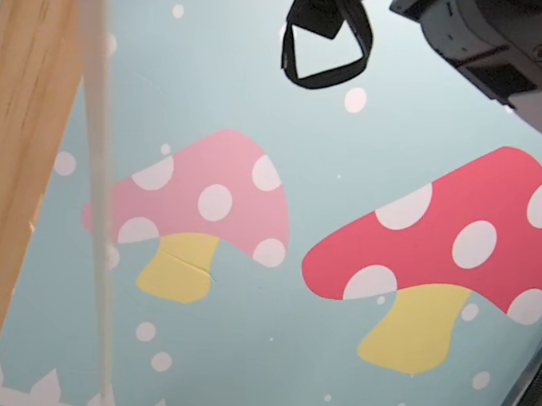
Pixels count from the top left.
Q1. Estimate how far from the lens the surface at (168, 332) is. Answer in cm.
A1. Its depth is about 51.8cm.

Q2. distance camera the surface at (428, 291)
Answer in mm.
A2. 620mm.

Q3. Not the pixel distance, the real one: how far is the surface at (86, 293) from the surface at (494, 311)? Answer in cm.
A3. The distance is about 43.6cm.

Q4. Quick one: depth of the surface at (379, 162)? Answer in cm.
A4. It's 56.0cm away.

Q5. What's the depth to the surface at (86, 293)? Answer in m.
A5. It's 0.475m away.

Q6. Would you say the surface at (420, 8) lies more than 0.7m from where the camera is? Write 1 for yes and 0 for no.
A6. 0

